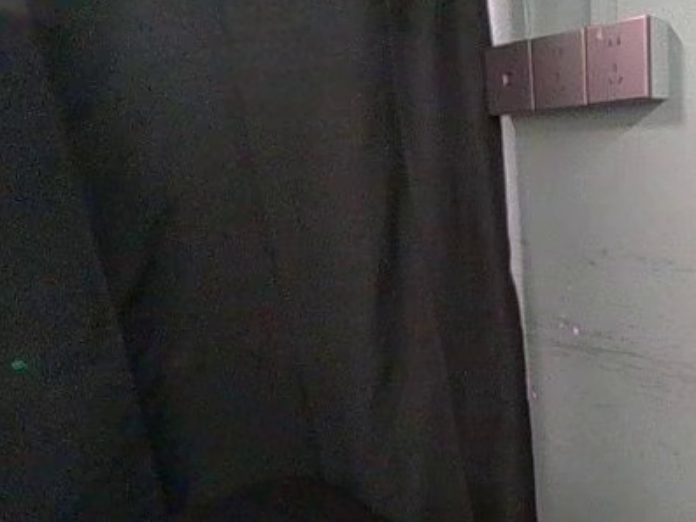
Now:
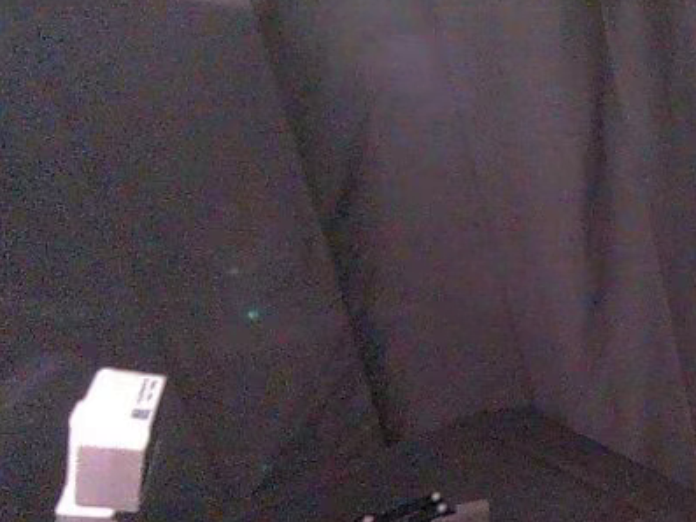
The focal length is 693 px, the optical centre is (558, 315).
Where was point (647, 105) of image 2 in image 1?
[437, 215]
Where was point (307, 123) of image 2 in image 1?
[107, 212]
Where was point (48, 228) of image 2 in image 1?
out of view
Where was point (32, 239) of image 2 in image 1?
out of view
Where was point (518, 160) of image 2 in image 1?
[316, 254]
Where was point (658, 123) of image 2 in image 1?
[446, 230]
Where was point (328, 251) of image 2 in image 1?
[120, 331]
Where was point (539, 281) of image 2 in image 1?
[331, 361]
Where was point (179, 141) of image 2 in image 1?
out of view
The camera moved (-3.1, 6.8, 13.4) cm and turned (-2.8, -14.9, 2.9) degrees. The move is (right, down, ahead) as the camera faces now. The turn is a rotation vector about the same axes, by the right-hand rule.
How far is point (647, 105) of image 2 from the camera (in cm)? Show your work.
Match in image 1: (437, 215)
Lens distortion: small
With the camera's turn undone = (437, 215) rotated by (2.8, 14.9, -2.9) degrees = (613, 183)
Disparity in y = 183 - 105 = 78 px
Pixels from centre = 183 - 315 = -132 px
Depth = (focal length × move down - pixels from centre × move ahead) / disparity = (693 × 6.8 - (-132) × 13.4) / 78 = (4712.4 - (-1768.8)) / 78 = 6481.2 / 78 = 83.1 cm
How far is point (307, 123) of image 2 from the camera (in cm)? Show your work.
Match in image 1: (107, 212)
Lens distortion: small
With the camera's turn undone = (107, 212) rotated by (2.8, 14.9, -2.9) degrees = (324, 208)
Disparity in y = 208 - 123 = 85 px
Pixels from centre = 208 - 315 = -107 px
Depth = (focal length × move down - pixels from centre × move ahead) / disparity = (693 × 6.8 - (-107) × 13.4) / 85 = (4712.4 - (-1433.8)) / 85 = 6146.2 / 85 = 72.3 cm
